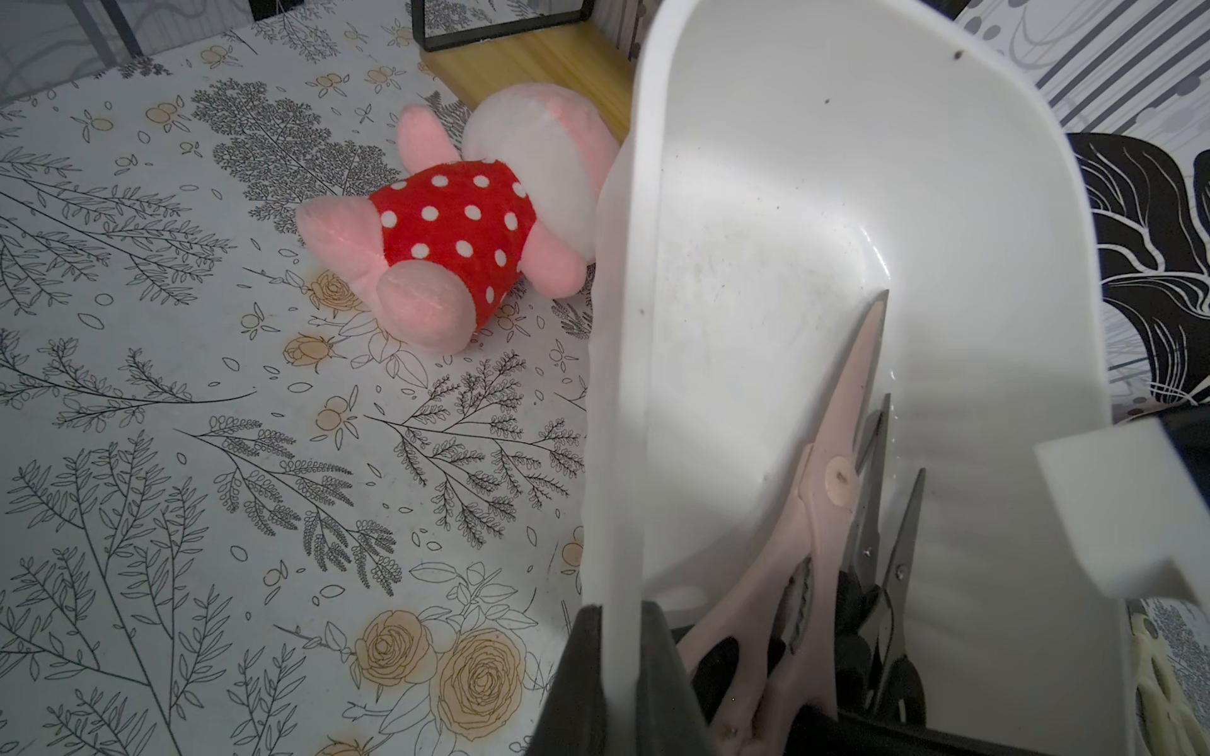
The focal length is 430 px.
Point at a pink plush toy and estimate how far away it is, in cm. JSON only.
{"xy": [430, 247], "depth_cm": 19.6}
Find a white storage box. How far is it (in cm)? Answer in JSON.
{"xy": [846, 159], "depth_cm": 15.3}
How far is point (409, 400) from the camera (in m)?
0.223
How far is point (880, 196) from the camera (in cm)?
16.2
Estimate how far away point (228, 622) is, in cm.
16.4
